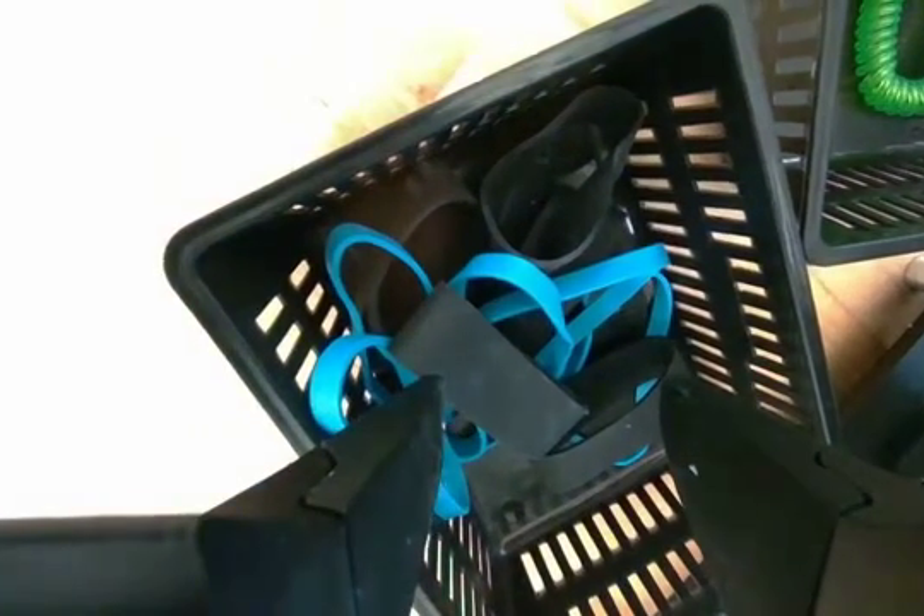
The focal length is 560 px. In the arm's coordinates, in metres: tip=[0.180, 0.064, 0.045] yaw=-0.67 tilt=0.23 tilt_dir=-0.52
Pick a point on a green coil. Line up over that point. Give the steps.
Green coil: pixel (914, 98)
Where the gripper would land: (529, 352)
Error right in the image ≈ 0.127 m
Error up in the image ≈ 0.059 m
Image right, in the arm's axes = (cos(yaw), sin(yaw)) = (cos(-0.67), sin(-0.67)) = (0.784, -0.621)
Image up, in the arm's axes = (-sin(yaw), cos(yaw)) = (0.621, 0.784)
Move = error right × image right + error up × image up = 0.127 × (0.784, -0.621) + 0.059 × (0.621, 0.784) = (0.136, -0.033) m
New position = tip + move = (0.180, 0.064) + (0.136, -0.033) = (0.316, 0.031) m
Distance to move = √(0.136² + (-0.033)²) = 0.140 m
Lined up before the move (within 0.02 m)? 0.140 ≥ 0.02, so no
